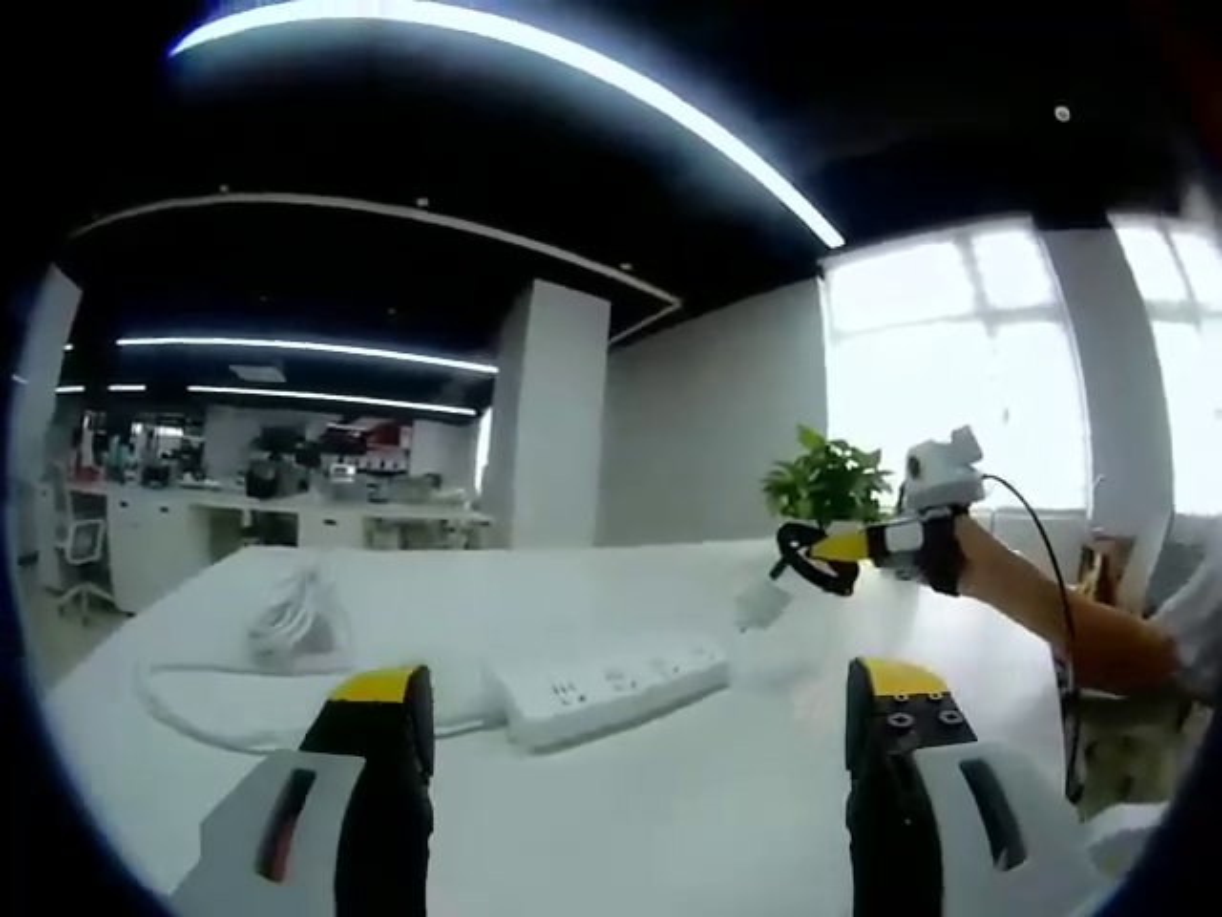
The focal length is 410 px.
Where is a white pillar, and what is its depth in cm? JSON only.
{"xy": [545, 430], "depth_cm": 290.4}
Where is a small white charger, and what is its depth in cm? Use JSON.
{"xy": [760, 604], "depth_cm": 34.5}
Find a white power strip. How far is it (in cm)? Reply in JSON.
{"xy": [611, 688], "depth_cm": 27.4}
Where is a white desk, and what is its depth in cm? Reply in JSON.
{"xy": [728, 822], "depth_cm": 15.5}
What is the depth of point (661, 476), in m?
3.502
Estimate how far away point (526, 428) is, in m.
2.818
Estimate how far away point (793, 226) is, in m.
2.218
